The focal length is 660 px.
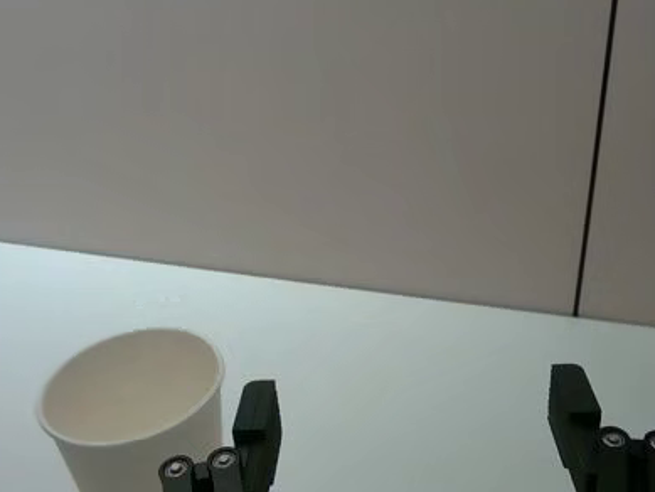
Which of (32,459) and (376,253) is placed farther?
(376,253)

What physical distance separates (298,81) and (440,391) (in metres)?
0.30

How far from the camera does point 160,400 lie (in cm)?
42.9

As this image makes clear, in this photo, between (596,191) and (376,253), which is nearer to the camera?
(596,191)

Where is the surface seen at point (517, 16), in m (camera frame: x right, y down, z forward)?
(0.152, -0.185, 0.506)

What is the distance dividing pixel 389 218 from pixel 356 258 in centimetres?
5.9

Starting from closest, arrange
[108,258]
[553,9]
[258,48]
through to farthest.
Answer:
[553,9], [258,48], [108,258]

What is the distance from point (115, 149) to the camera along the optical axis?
695 mm

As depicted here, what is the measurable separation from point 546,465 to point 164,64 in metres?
0.48

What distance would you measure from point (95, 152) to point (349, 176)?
272 millimetres

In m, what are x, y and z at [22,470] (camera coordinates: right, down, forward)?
(-0.220, 0.162, 0.521)

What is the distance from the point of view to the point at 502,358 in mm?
584

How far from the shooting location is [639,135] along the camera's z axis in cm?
51.6

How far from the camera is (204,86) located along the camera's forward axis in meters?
0.63

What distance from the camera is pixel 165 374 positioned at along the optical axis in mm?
423

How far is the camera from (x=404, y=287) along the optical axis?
0.66 metres

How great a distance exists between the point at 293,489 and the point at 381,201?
26.3cm

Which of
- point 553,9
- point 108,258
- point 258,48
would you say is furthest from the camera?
point 108,258

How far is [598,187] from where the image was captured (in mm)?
549

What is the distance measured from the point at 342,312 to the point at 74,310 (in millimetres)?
254

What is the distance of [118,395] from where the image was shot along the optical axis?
41.8 cm

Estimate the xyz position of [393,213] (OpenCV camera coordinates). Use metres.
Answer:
(0.063, -0.032, 0.626)
